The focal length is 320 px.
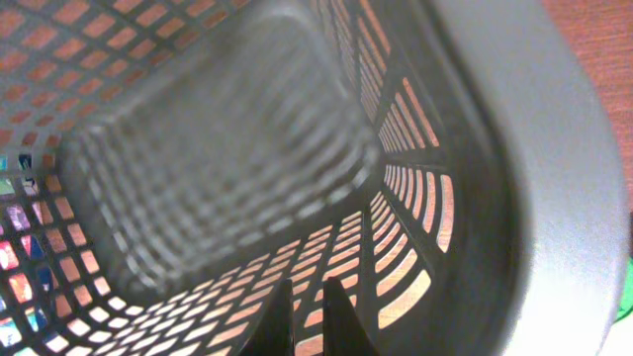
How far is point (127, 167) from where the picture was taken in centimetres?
35.6

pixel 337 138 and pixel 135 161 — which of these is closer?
pixel 337 138

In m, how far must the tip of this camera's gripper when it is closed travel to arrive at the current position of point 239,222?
0.259

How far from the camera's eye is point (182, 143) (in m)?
0.345

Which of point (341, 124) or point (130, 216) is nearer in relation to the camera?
point (341, 124)

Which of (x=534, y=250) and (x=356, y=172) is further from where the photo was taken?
(x=356, y=172)

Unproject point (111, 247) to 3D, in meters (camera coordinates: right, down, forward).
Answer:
(-0.231, 0.081, 0.363)

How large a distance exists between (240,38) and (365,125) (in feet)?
0.494

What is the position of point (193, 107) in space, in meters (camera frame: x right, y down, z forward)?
(-0.126, -0.073, 0.336)

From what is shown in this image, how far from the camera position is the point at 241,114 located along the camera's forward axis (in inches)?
13.00

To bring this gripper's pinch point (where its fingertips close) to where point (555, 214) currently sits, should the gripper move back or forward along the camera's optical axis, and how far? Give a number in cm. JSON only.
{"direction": "back", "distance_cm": 3.5}

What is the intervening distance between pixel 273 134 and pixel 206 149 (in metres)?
0.076

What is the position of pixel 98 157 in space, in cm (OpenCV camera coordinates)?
(-24.1, -2.2, 35.6)

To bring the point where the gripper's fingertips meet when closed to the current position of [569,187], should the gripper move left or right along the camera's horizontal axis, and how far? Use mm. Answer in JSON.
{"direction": "right", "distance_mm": 48}

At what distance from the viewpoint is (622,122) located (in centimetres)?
29.0

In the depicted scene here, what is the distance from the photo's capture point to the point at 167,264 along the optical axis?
357mm

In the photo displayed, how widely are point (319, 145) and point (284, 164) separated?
4.2cm

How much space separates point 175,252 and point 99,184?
11.8 cm

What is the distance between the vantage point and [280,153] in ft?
1.077

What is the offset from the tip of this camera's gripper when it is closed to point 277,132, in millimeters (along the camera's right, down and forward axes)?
(-37, -80, 231)

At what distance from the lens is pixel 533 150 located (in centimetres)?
6.0

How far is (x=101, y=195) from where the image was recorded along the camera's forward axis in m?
0.362

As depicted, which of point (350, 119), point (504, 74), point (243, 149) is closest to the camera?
point (504, 74)

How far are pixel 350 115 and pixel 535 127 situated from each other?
255 millimetres

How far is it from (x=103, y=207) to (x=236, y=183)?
0.534 ft

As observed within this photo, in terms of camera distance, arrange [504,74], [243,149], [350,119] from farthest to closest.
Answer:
[243,149] → [350,119] → [504,74]

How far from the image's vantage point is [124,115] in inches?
13.55
